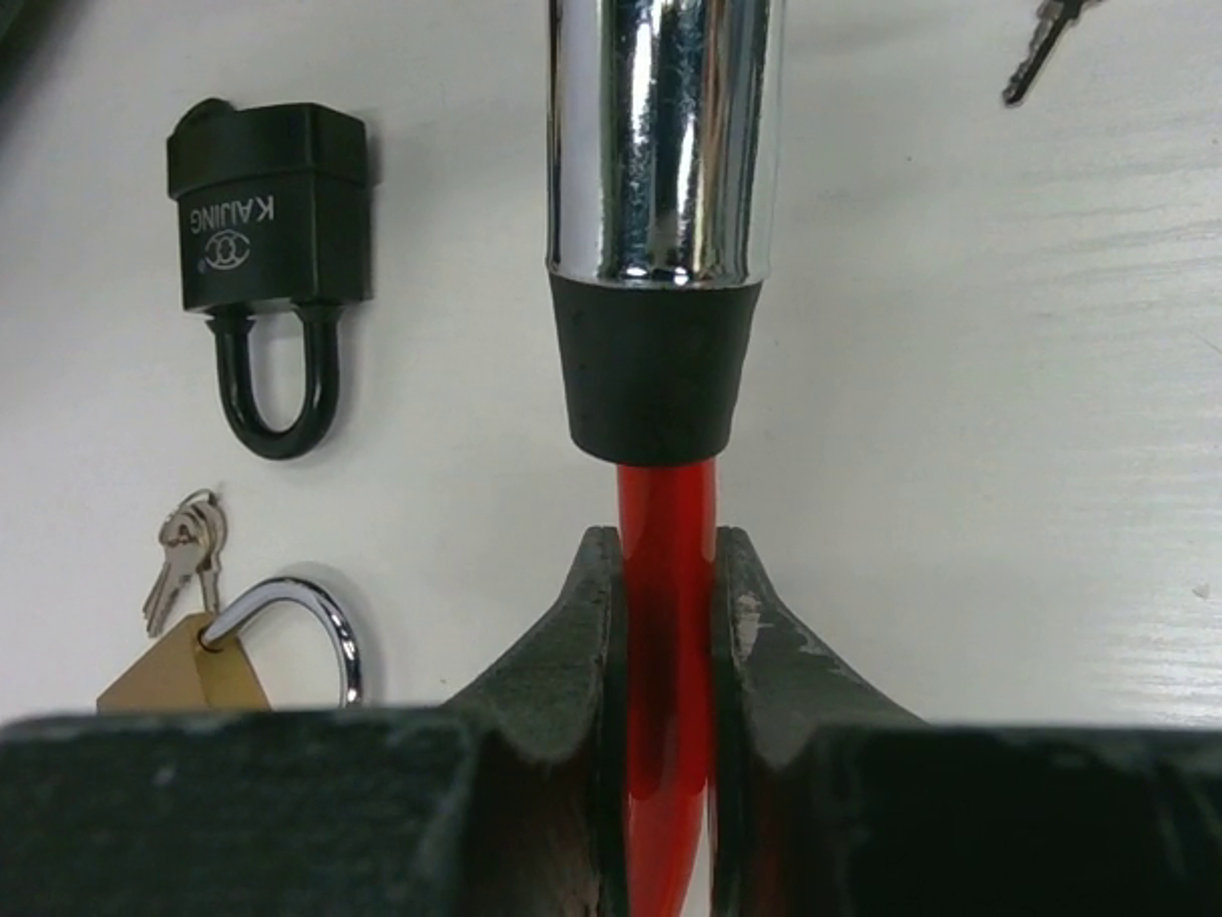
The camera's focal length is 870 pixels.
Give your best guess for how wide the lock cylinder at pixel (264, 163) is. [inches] 2.0 inches
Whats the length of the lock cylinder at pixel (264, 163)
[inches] 3.5 inches
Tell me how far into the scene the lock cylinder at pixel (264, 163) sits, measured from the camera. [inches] 8.5 inches
